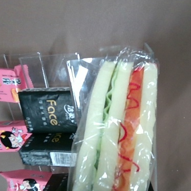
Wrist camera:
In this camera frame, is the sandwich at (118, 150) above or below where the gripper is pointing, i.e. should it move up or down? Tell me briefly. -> Up in the wrist-cam view.
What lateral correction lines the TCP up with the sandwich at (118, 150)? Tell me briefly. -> 8 millimetres right.
